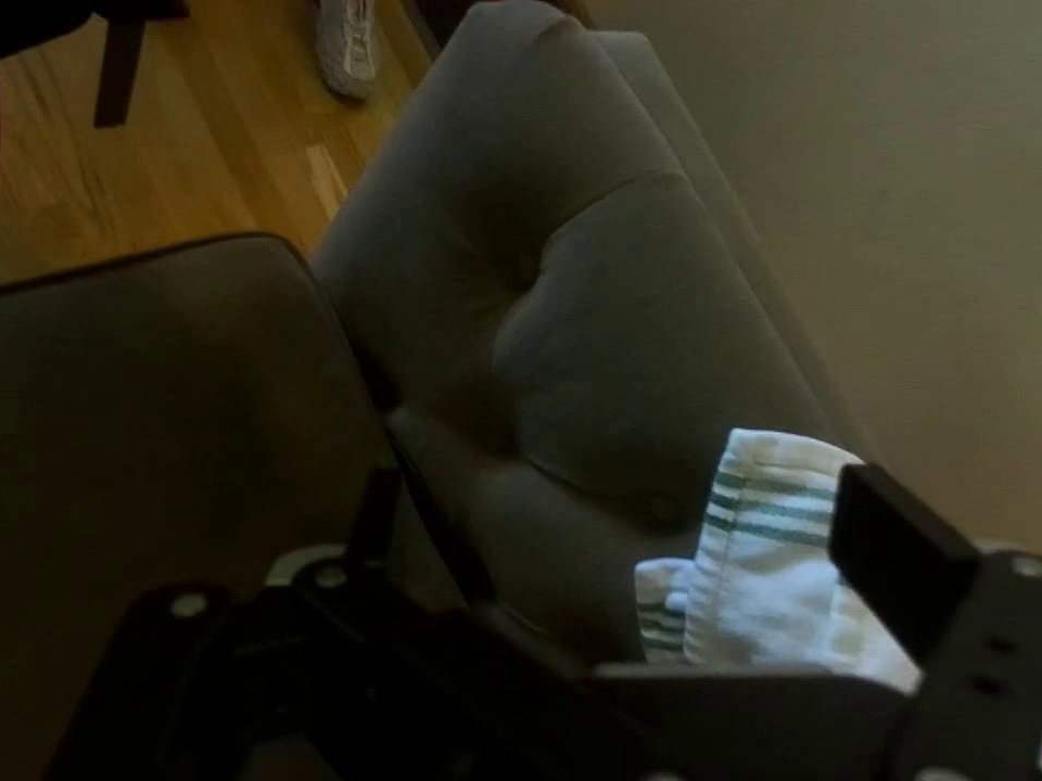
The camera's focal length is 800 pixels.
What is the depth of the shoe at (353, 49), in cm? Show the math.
Actual size: about 10.5 cm
Edges: (317, 49), (378, 49)
Apparent size = 378 - 317 = 61 px
Depth = focal length * actual size / apparent size = 800 * 10.5 / 61 = 137.7 cm
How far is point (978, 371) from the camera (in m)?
1.386
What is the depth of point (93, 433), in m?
0.486
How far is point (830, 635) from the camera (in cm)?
38.5
